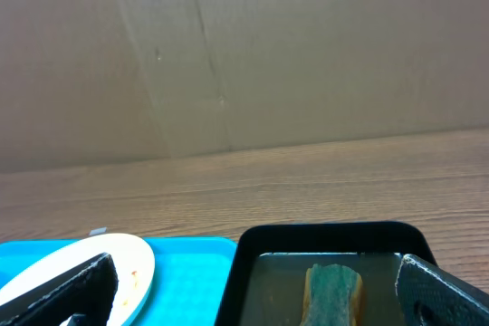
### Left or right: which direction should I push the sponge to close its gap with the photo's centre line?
Left

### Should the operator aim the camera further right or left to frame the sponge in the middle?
Right

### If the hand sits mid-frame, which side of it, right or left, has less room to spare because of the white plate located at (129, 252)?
Left

